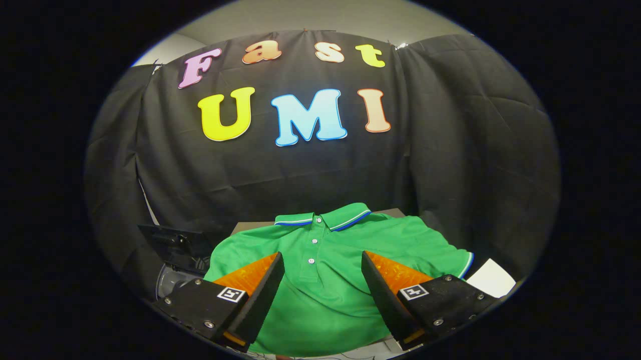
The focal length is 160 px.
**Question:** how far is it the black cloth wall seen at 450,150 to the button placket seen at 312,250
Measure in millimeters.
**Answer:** about 834 millimeters

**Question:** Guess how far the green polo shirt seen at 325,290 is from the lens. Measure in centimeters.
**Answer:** about 15.9 centimeters

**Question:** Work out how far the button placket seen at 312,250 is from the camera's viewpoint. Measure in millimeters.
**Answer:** about 230 millimeters

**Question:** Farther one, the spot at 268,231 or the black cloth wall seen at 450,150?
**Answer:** the black cloth wall seen at 450,150

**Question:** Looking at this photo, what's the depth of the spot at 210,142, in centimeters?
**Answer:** about 66.7 centimeters

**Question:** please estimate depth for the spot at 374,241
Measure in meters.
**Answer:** about 0.246 meters

